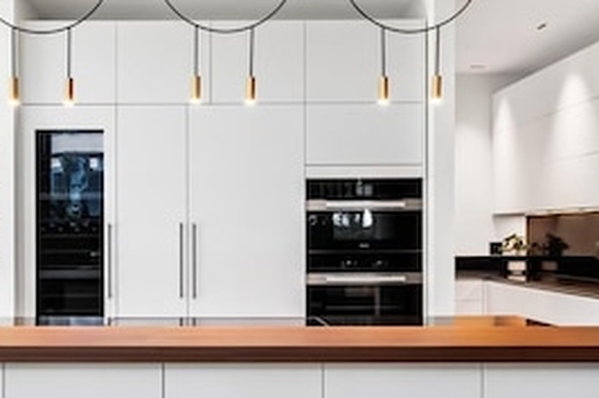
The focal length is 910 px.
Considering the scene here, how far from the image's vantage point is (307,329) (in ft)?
9.73

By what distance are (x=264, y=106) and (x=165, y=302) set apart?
128cm

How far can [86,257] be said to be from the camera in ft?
16.9

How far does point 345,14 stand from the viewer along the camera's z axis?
592 cm

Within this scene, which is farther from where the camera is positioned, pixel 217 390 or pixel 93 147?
pixel 93 147

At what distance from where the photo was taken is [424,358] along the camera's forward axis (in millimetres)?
2677

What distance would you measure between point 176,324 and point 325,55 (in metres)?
2.56

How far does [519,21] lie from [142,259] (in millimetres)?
3047

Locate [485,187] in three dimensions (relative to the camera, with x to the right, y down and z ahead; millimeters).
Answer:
(1645, -97, 8399)

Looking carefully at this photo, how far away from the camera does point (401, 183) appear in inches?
212

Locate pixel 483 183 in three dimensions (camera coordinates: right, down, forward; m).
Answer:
(1.63, -0.14, 8.41)

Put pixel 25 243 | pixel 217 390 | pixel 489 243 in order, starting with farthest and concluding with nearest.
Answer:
1. pixel 489 243
2. pixel 25 243
3. pixel 217 390

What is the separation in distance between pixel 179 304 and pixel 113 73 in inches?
55.4

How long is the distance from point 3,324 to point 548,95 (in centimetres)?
523

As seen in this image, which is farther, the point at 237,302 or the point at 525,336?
the point at 237,302

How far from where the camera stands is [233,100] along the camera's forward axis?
5323mm

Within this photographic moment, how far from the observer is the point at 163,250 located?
5228mm

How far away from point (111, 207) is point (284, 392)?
2.67m

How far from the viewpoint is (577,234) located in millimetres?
7835

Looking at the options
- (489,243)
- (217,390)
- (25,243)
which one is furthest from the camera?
(489,243)

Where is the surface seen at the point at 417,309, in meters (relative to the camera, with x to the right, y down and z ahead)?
(0.67, 0.64, 5.33)

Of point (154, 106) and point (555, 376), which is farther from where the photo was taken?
point (154, 106)

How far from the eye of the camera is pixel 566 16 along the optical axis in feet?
20.6
